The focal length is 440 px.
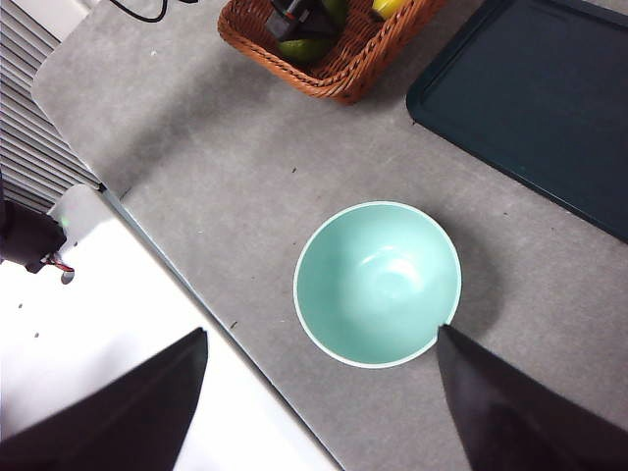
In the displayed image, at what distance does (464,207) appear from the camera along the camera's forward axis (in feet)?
1.190

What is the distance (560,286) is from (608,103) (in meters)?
0.152

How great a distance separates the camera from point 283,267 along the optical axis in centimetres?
40.3

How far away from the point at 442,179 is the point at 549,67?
13.0 centimetres

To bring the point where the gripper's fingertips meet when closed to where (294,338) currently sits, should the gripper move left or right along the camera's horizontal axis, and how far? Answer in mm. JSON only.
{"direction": "left", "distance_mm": 24}

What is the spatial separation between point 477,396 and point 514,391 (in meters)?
0.012

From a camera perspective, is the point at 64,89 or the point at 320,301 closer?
the point at 320,301

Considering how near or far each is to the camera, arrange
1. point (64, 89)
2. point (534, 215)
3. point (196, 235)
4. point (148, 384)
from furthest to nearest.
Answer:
point (64, 89), point (196, 235), point (534, 215), point (148, 384)

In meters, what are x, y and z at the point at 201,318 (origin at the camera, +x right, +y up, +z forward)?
(-0.112, -0.079, 0.413)

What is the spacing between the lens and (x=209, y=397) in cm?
38.1

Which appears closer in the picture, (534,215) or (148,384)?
(148,384)

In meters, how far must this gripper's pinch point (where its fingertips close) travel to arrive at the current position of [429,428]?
0.233

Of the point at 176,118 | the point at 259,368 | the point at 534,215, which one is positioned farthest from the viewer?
the point at 176,118

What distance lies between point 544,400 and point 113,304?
0.455 metres

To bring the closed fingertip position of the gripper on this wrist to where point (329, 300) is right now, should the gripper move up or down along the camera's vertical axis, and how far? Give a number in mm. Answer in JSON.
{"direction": "down", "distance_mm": 24}

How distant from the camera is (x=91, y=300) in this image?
0.469 m

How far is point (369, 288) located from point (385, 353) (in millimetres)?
67

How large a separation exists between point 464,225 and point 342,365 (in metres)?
0.149

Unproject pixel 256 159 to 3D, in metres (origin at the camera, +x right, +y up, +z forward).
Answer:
(-0.068, 0.078, 0.459)

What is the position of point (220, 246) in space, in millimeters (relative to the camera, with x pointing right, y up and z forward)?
(-100, -13, 435)

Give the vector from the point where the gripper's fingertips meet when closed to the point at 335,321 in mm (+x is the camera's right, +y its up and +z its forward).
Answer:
(9, -38, 221)

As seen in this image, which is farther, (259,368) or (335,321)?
(259,368)

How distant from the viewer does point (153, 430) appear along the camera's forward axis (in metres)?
0.091

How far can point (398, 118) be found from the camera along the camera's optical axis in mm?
414

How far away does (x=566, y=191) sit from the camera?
13.09 inches

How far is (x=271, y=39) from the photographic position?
1.614 feet

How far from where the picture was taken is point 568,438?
7.0 centimetres
